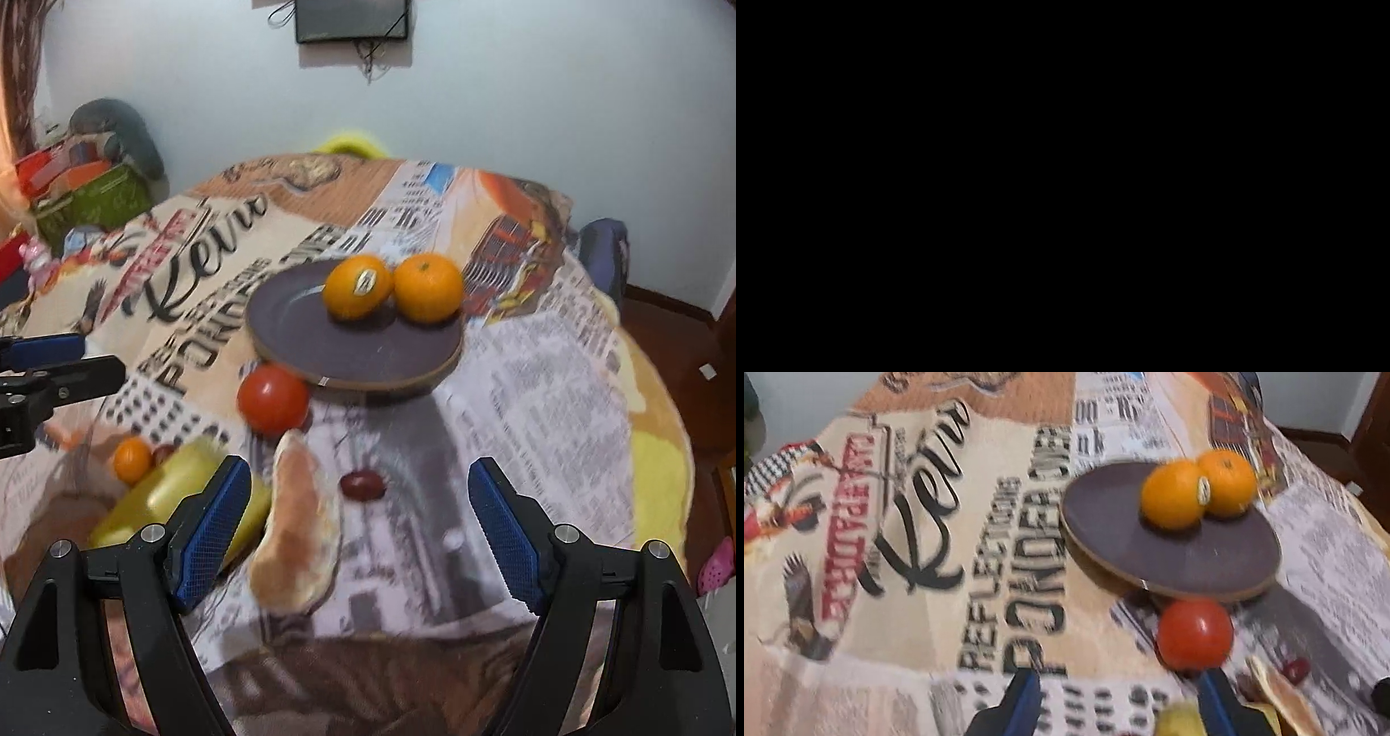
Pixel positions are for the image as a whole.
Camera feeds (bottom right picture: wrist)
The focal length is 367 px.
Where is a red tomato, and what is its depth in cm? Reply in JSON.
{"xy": [1195, 634], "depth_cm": 20.8}
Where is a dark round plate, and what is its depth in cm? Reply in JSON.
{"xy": [1181, 556], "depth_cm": 29.5}
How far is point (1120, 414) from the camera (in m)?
0.448
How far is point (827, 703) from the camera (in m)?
0.160
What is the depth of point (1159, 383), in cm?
49.7
